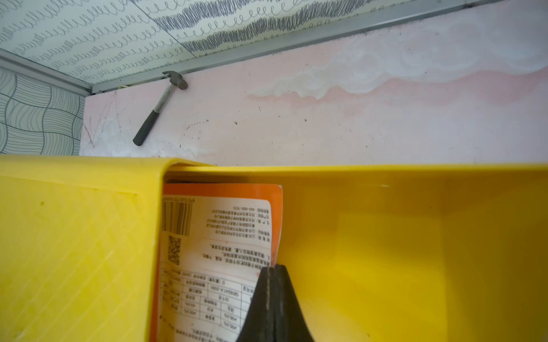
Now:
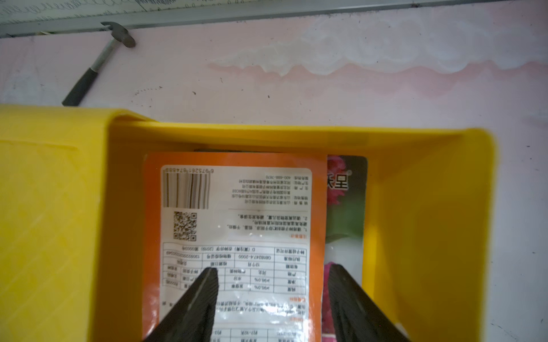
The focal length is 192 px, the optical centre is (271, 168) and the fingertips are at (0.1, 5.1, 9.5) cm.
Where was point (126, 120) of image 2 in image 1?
[177, 166]
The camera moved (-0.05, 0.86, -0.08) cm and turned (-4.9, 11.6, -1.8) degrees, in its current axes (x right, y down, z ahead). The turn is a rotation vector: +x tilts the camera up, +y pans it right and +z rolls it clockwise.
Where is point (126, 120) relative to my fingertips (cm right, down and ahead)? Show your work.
In image 1: (177, 166)
Lens distortion: small, but non-square pixels can throw off triangulation
Depth by eye: about 7.5 cm
Right of the camera: about -5.7 cm
Down from the camera: about -1.7 cm
From the fingertips = (right, down, depth) - fingertips = (-5.7, -1.7, 7.5) - (0.1, 5.1, 9.5) = (-5.8, -6.8, -2.0) cm
Between the fingers? no
